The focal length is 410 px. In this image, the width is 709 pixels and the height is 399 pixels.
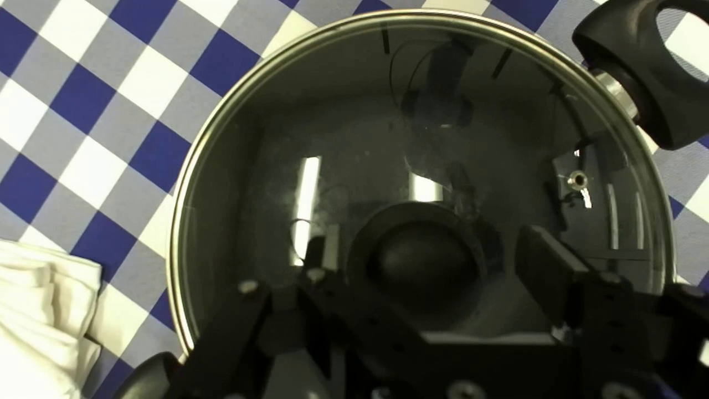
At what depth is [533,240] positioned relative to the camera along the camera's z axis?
149mm

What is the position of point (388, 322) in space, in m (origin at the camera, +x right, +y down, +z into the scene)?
(0.008, 0.029, 0.095)

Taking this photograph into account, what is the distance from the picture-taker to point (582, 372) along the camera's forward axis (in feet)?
0.255

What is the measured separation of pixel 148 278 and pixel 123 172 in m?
0.087

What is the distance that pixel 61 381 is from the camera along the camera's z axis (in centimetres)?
28.7

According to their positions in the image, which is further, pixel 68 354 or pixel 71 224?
pixel 71 224

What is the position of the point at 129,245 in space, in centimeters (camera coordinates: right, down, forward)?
(-18.0, 3.7, 32.7)

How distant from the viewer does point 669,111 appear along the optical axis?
0.202 metres

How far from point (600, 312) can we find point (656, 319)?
2.9 cm

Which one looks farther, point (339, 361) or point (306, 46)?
point (306, 46)

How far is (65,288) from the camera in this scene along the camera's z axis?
1.045 ft

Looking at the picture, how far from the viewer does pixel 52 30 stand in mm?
329

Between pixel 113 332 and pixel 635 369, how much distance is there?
14.15 inches

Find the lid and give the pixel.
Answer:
(388, 138)

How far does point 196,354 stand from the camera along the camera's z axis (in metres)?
0.091

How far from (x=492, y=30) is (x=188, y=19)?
9.50 inches

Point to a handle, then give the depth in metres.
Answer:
(665, 105), 0.202 metres

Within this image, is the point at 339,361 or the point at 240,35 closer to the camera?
the point at 339,361

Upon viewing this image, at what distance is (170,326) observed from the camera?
32.5 centimetres
